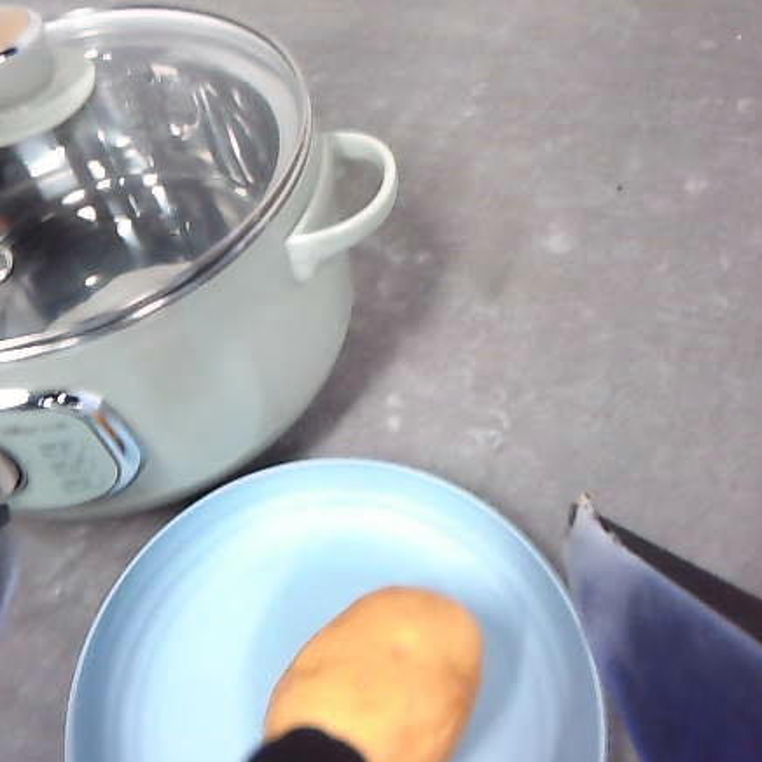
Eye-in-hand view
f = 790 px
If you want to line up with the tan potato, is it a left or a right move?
right
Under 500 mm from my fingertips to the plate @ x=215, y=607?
yes
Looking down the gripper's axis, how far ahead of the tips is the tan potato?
91 mm
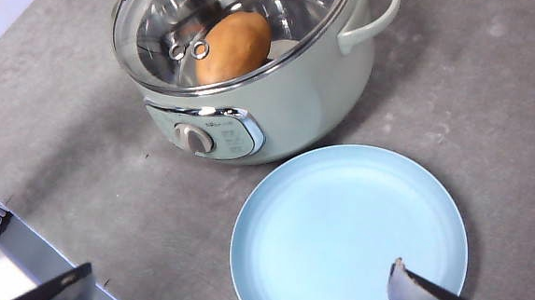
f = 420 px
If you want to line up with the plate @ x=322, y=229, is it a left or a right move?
right
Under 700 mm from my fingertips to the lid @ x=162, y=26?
yes
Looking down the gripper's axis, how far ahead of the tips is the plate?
242 mm
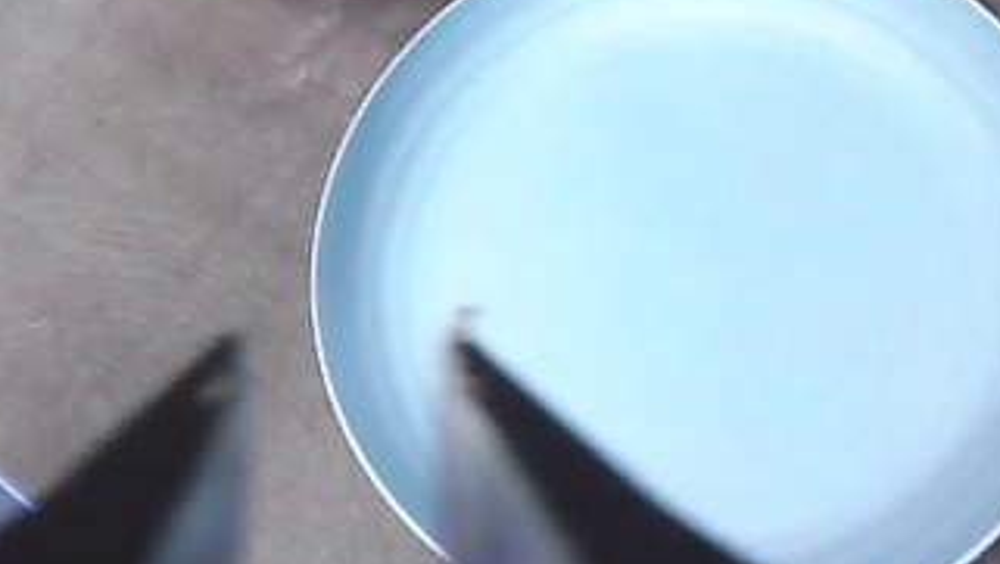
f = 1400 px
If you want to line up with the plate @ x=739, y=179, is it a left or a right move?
right
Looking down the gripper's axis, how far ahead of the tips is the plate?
235 mm
